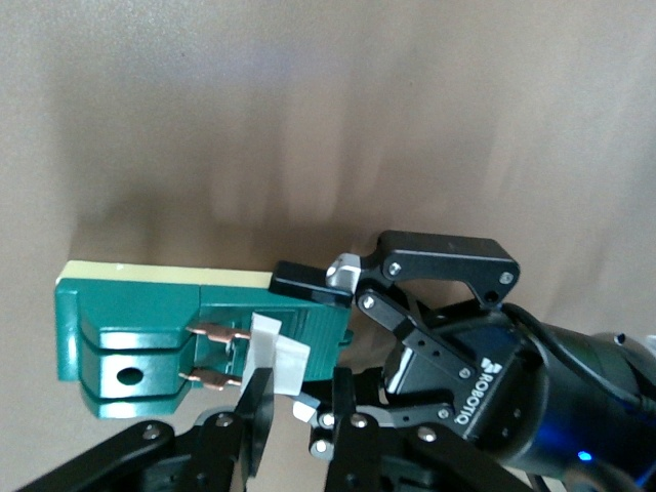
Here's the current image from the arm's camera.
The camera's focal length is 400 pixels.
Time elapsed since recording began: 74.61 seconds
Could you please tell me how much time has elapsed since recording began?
The time elapsed since recording began is 74.61 seconds.

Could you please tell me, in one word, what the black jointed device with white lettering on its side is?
Gripper

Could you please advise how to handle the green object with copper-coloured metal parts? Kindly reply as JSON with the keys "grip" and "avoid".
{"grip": "hold the solid green body gently but firmly", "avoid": "pressing on or bending the copper-coloured metal parts"}

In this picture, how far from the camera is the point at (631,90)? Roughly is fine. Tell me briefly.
The camera is 22 centimetres from the point at (631,90).

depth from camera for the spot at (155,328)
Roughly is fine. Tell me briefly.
14 centimetres from the camera.

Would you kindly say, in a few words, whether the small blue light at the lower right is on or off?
It is on.

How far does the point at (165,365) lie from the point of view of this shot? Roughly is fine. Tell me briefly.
Roughly 14 centimetres from the viewpoint.

